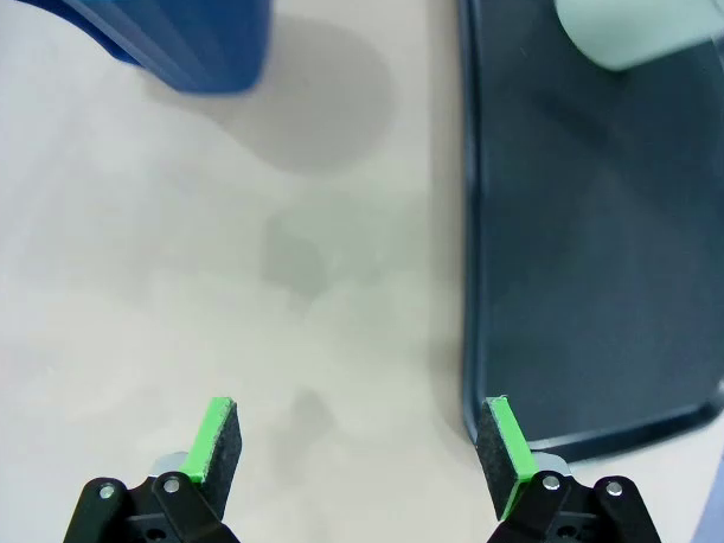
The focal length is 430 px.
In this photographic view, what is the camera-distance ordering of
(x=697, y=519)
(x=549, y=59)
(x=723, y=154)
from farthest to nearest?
(x=697, y=519) > (x=723, y=154) > (x=549, y=59)

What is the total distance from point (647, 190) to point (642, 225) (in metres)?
0.02

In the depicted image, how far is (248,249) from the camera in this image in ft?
0.65

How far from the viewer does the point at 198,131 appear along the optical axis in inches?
7.53

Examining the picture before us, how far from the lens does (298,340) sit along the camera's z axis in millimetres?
205

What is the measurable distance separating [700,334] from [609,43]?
0.21m

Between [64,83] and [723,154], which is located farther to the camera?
[723,154]

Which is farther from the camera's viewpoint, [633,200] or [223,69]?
[633,200]

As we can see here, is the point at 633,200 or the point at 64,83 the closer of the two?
the point at 64,83

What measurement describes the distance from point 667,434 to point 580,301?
0.13 metres

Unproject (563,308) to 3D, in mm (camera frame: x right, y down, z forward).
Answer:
(112, 20, 220)

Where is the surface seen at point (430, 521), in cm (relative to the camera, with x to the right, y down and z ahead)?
(4.1, 14.8, 22.3)

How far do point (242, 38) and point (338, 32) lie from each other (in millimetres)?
78

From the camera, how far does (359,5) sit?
0.644ft

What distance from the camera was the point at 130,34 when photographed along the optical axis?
105 millimetres

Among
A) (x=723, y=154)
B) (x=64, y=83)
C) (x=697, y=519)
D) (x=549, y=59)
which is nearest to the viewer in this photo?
(x=64, y=83)

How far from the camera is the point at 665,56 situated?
0.22 metres

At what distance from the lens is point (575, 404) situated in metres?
0.23

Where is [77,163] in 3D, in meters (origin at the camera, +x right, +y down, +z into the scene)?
(-0.148, -0.058, 0.184)

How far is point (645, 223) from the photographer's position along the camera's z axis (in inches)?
8.87

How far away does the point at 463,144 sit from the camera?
0.665 ft

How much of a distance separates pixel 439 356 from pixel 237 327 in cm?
10.3

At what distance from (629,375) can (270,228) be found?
23.4cm
